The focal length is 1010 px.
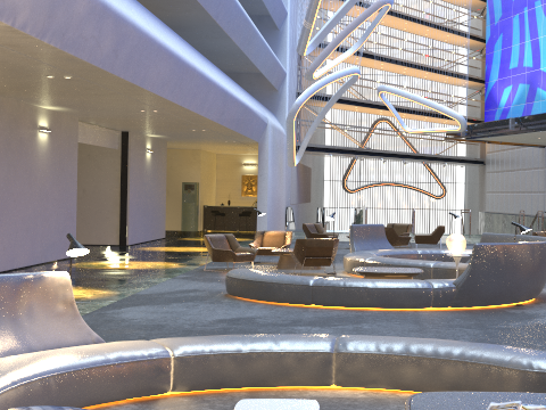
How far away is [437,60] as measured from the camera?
58.4 metres

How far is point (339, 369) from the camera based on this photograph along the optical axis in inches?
333

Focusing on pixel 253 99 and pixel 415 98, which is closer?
pixel 253 99

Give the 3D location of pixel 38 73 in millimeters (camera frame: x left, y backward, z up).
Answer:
(3626, -16112, 2046)

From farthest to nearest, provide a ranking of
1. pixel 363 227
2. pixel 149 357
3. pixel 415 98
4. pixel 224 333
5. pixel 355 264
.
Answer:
pixel 415 98 > pixel 363 227 > pixel 355 264 > pixel 224 333 > pixel 149 357

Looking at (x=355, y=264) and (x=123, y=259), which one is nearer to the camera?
(x=355, y=264)

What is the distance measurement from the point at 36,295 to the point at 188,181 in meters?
35.2

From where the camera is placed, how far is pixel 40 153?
22697 mm

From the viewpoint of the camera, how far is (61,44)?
43.5ft

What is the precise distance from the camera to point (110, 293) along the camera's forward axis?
16.7 meters

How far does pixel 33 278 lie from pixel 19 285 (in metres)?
0.14

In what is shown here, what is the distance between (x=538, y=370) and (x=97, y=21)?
8730mm

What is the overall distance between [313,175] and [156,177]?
97.2 feet

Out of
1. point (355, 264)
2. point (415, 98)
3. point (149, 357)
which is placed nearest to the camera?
point (149, 357)

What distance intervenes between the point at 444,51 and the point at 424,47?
223cm

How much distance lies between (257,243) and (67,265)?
4386mm

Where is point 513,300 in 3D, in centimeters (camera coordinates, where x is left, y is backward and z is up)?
(-365, -1507, -145)

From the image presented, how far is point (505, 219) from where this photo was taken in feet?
189

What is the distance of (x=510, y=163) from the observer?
5685 centimetres

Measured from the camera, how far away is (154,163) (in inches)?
1346

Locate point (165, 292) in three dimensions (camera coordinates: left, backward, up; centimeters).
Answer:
(175, -1685, -143)

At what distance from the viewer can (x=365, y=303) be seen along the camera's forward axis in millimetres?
14417

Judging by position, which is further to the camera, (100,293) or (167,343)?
(100,293)
